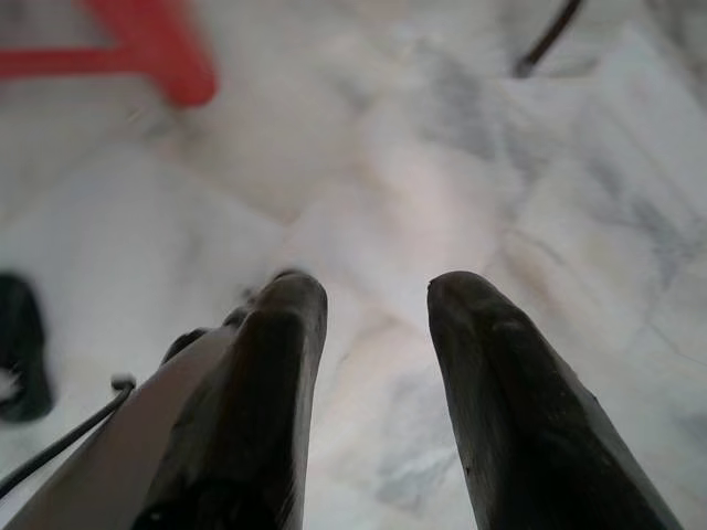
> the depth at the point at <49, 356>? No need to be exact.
about 598mm
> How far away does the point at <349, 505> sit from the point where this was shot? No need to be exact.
about 669mm
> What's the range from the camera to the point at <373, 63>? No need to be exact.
about 643mm
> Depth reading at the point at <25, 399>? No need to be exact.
about 579mm
